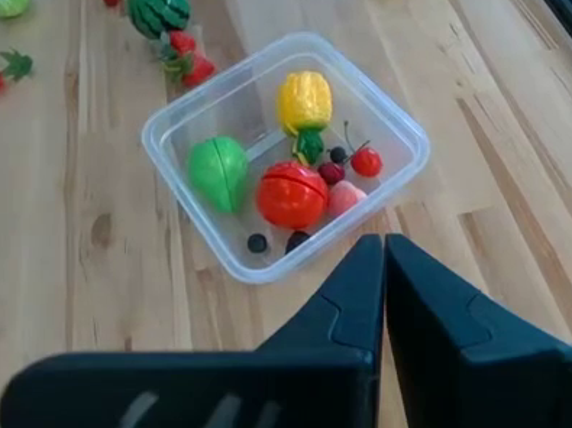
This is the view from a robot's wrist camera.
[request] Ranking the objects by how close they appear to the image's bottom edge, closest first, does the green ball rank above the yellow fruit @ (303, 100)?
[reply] yes
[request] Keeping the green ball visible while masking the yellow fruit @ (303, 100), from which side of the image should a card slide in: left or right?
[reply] right
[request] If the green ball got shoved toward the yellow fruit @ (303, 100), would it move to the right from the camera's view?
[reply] yes
